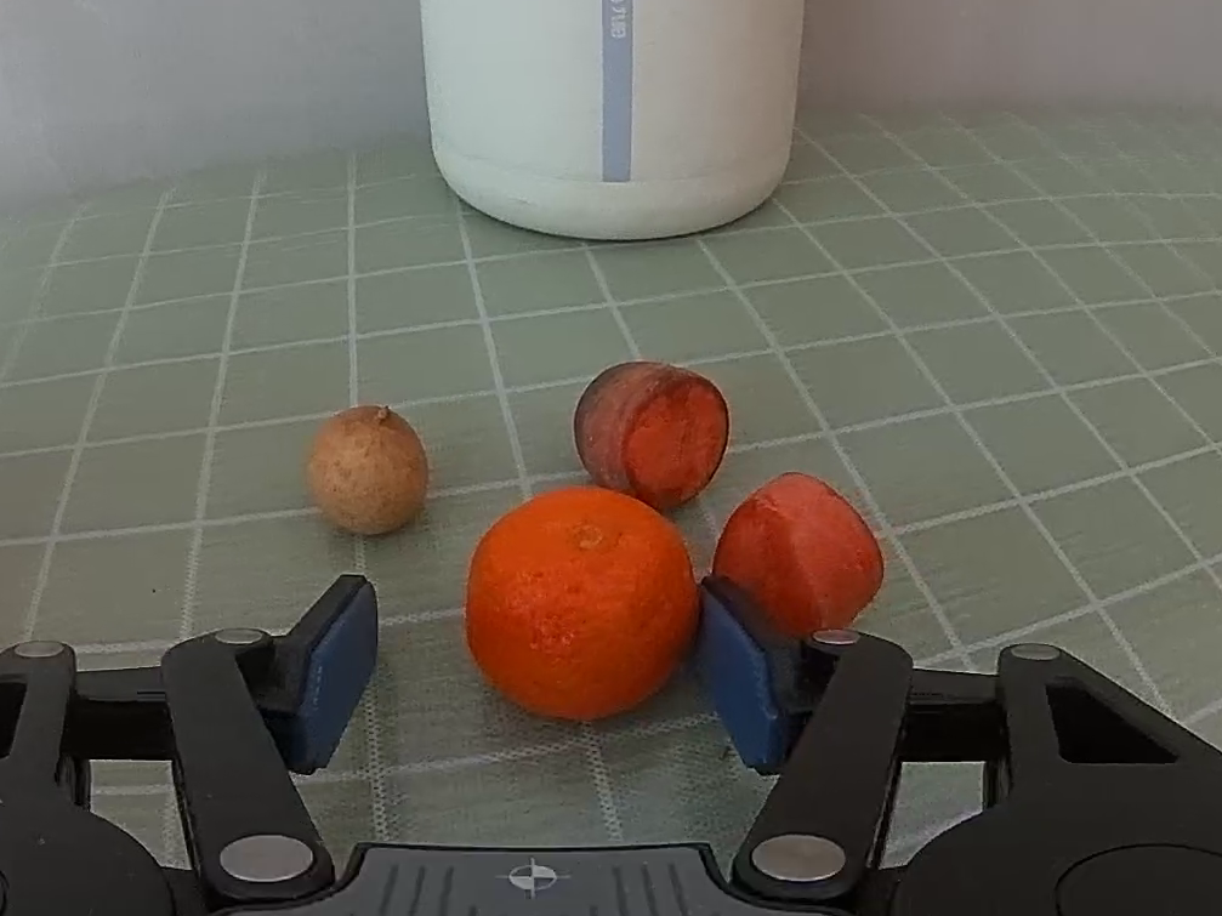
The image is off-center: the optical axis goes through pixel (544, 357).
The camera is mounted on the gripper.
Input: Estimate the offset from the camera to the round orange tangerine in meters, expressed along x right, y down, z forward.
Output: (0.007, 0.033, 0.130)
